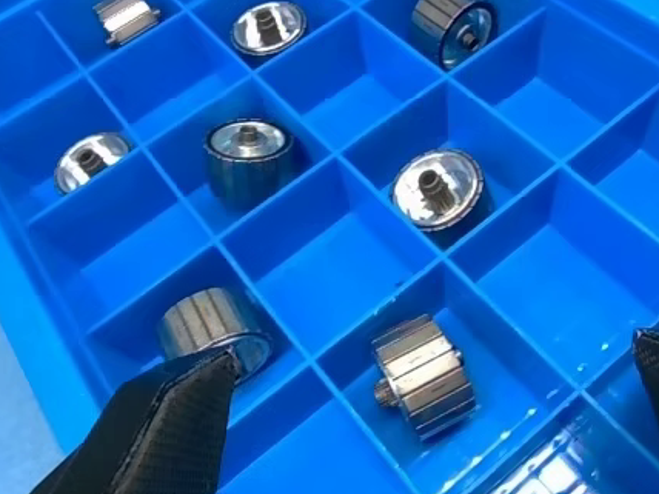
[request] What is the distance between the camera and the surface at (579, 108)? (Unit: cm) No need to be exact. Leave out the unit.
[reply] 24
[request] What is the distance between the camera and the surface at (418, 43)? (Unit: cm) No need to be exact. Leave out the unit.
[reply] 26
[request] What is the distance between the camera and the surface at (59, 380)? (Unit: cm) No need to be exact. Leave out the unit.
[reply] 17
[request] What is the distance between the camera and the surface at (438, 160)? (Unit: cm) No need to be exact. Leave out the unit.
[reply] 22
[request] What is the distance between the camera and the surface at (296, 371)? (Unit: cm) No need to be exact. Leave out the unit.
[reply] 18
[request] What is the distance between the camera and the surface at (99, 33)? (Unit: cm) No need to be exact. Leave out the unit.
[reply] 29
